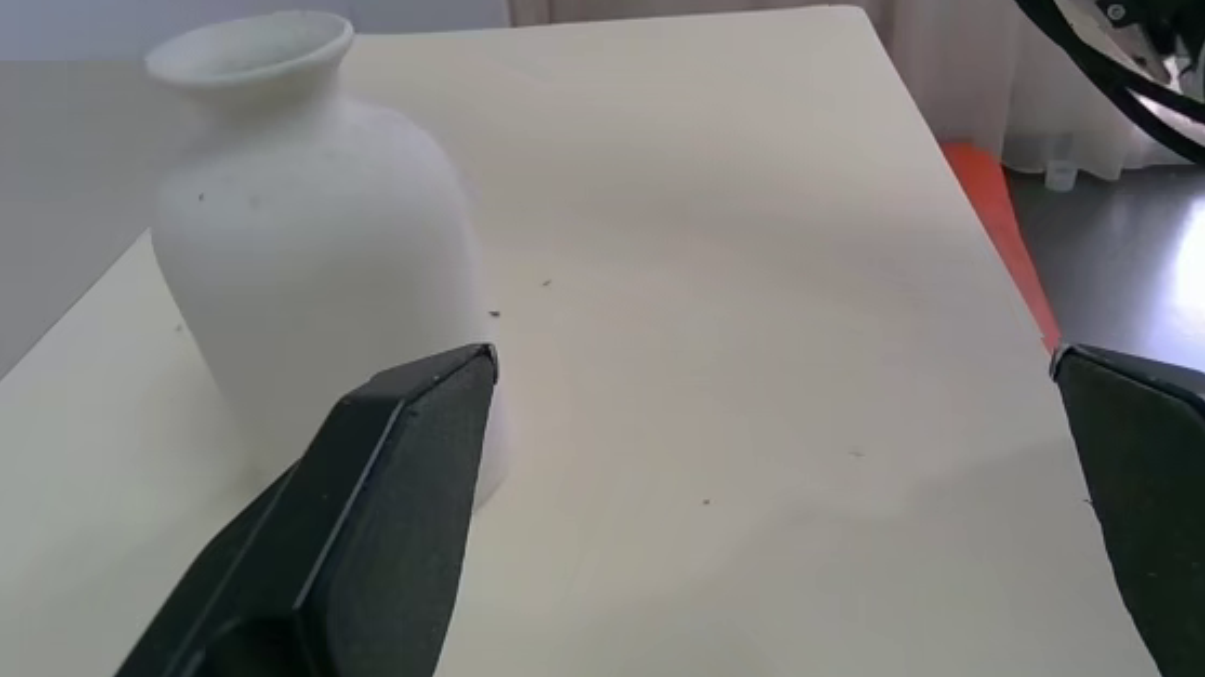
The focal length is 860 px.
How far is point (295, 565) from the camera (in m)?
0.062
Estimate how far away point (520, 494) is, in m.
0.269
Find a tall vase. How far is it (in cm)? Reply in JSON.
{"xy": [312, 239], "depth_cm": 20.4}
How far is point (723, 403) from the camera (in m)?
0.298
